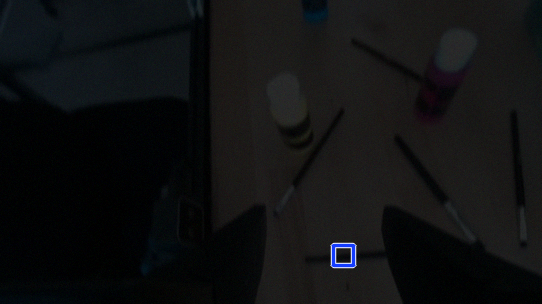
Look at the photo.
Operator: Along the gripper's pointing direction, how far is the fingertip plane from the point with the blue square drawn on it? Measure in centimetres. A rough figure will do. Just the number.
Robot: 14
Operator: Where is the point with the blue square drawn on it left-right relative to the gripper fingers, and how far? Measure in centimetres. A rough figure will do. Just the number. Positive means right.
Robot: 3
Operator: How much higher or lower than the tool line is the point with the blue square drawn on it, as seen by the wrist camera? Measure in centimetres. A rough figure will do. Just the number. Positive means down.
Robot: 12
